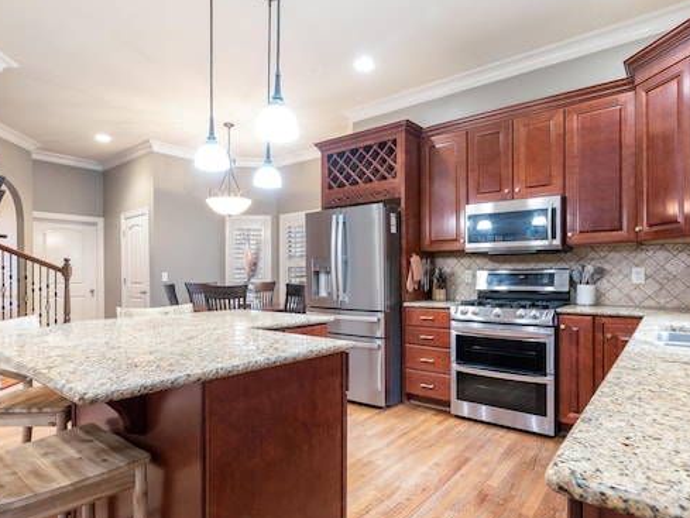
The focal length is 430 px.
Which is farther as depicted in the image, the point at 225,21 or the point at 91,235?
the point at 91,235

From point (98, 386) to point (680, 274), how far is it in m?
3.51

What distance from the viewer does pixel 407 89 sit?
13.4 ft

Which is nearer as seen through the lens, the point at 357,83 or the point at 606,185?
the point at 606,185

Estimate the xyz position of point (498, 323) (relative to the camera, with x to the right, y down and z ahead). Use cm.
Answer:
(112, 48, 311)

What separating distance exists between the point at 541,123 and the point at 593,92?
0.37 metres

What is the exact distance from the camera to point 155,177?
221 inches

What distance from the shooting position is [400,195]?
12.4 ft

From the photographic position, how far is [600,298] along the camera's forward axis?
327cm

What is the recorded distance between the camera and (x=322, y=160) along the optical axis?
435cm

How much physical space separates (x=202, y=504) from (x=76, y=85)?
4.21 metres

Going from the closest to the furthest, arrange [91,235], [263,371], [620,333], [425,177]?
[263,371] → [620,333] → [425,177] → [91,235]

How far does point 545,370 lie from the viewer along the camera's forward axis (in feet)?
9.60

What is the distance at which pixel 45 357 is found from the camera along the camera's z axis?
125cm

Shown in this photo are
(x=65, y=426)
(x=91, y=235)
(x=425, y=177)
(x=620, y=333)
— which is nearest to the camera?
(x=65, y=426)

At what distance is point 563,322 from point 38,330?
3.02 meters

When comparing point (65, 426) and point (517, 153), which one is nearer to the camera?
point (65, 426)

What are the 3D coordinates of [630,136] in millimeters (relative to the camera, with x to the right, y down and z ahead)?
(1908, -819, 2902)

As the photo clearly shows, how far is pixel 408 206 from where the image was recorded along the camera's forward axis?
3778 mm

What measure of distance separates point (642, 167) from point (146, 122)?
479 centimetres

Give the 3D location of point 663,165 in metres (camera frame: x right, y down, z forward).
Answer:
(1.97, -0.57, 2.68)

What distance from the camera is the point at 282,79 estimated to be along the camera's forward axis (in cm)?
389

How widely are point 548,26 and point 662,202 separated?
1.46m
